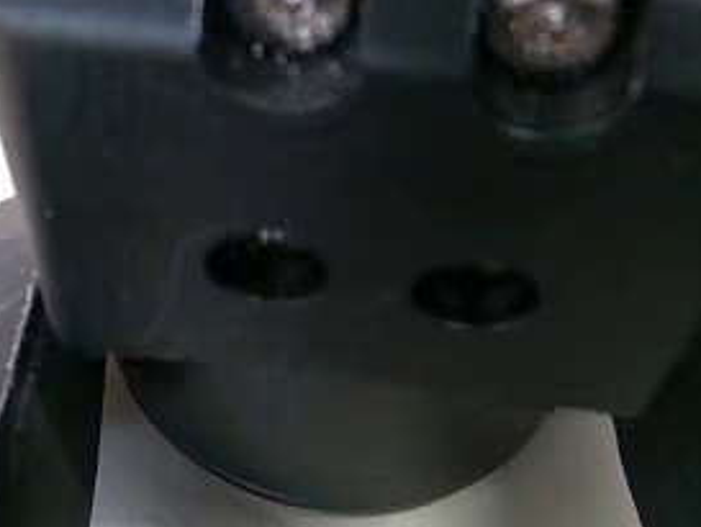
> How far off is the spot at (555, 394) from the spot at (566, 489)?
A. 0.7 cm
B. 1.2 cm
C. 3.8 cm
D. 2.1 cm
C.
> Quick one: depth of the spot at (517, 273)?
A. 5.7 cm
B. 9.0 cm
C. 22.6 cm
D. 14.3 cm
A.
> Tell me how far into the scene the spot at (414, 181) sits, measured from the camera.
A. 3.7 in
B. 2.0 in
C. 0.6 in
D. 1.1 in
B.
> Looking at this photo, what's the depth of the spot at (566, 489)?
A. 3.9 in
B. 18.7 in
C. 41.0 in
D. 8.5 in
A.
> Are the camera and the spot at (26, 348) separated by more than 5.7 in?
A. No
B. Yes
A.
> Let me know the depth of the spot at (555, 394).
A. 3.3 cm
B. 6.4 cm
B.
